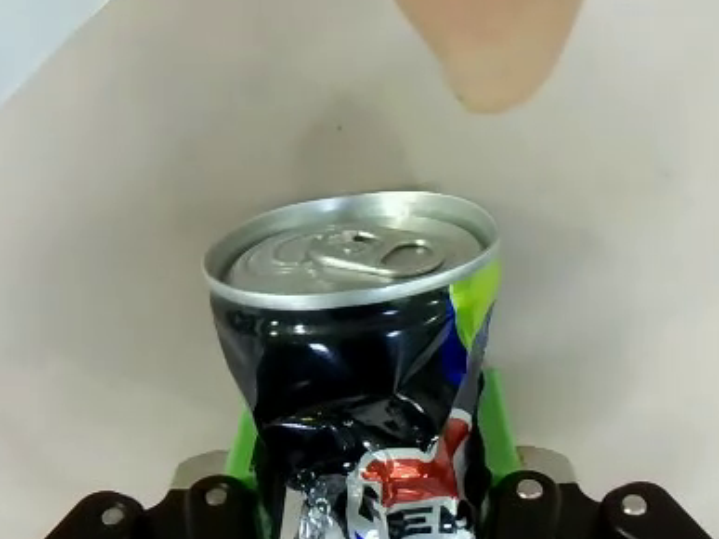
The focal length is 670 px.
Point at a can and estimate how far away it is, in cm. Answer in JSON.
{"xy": [353, 300], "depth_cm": 10.3}
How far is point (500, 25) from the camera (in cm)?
12.1
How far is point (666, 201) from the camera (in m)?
0.132
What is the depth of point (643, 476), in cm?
15.8
